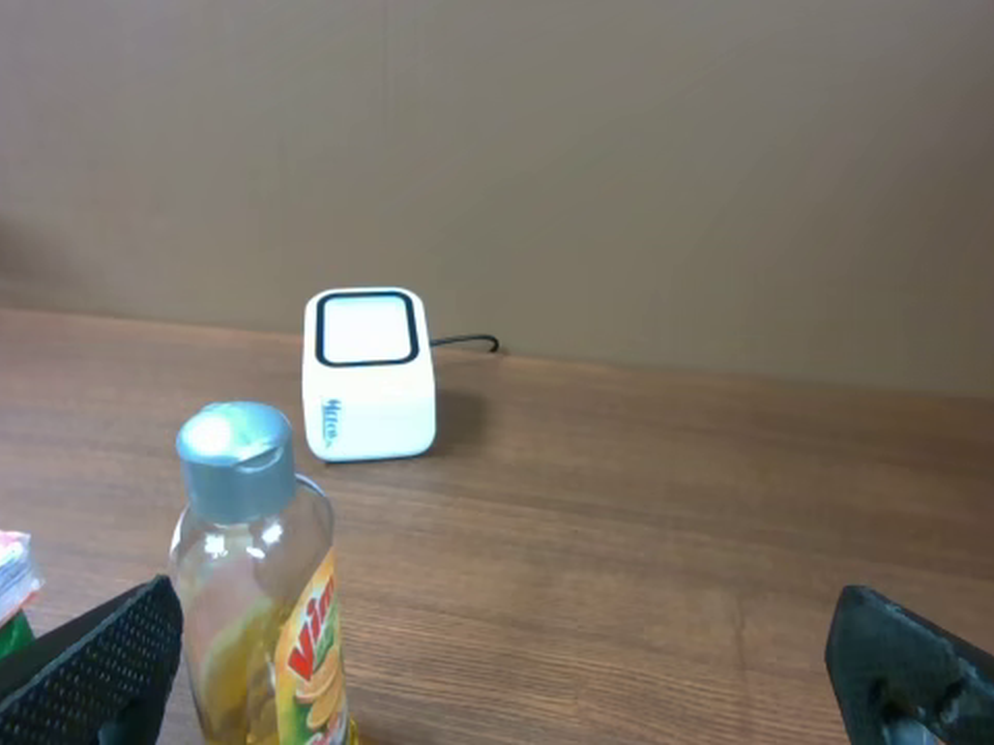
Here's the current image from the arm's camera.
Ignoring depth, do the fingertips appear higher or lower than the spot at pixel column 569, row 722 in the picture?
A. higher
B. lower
A

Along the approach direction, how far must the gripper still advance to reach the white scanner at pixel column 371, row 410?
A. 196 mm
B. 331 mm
B

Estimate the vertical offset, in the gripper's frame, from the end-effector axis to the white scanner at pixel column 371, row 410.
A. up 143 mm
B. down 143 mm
B

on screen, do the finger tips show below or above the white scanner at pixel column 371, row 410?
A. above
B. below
B

